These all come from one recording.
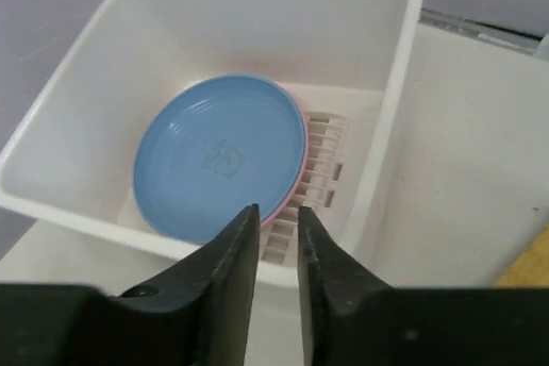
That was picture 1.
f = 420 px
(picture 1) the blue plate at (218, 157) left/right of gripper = left
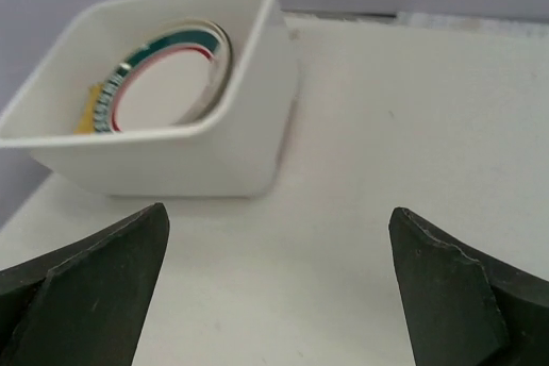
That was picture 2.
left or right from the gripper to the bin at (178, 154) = left
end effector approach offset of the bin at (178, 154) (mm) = 207
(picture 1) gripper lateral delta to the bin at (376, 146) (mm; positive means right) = 59
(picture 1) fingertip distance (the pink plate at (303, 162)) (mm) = 260
